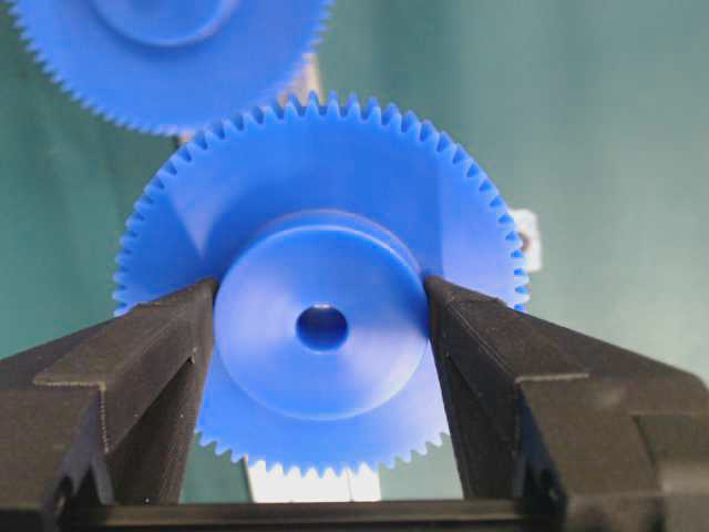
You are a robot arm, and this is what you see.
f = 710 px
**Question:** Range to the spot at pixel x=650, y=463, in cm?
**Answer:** The spot at pixel x=650, y=463 sits about 8.0 cm away.

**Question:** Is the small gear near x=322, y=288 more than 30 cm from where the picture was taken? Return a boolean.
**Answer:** false

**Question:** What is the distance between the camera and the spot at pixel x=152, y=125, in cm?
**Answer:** The spot at pixel x=152, y=125 sits about 27.5 cm away.

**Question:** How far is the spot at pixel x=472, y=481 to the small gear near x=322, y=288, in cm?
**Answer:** About 5.2 cm apart.

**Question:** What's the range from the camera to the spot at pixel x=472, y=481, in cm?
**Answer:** Its depth is about 12.5 cm.

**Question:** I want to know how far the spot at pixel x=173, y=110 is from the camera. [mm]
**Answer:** Looks like 270 mm.

